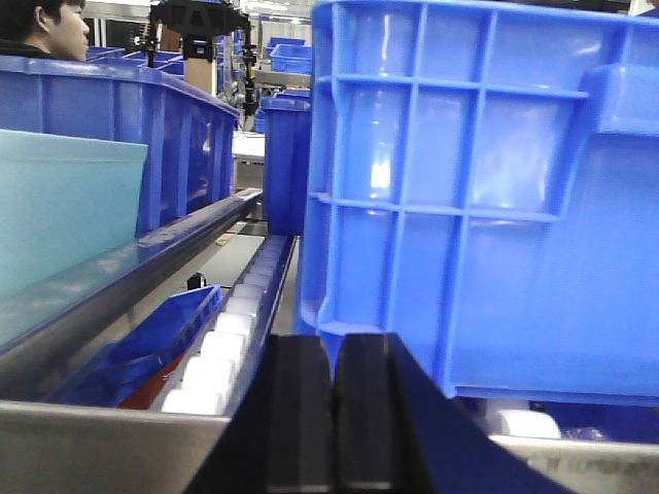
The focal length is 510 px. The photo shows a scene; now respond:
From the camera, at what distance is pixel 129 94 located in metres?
0.47

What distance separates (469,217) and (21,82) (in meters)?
0.43

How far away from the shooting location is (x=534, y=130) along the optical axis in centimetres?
21.1

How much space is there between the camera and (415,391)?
0.09 m

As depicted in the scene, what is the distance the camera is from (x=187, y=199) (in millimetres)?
628

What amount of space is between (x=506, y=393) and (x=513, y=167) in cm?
11.0

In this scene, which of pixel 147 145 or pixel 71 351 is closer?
pixel 71 351

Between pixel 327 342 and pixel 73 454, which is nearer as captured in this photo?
pixel 73 454

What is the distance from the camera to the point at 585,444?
0.22 meters

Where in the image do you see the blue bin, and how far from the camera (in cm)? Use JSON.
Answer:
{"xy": [62, 220], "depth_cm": 35.4}

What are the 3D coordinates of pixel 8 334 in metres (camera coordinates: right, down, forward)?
(-0.158, 0.051, 0.253)

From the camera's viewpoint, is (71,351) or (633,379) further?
(71,351)

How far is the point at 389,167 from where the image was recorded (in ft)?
0.71

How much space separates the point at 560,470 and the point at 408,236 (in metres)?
0.10

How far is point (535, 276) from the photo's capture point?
0.23 meters

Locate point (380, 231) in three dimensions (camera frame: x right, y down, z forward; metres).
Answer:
(0.022, 0.000, 0.223)

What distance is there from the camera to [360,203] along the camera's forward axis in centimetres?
21.6

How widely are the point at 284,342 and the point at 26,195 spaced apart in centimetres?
27.3
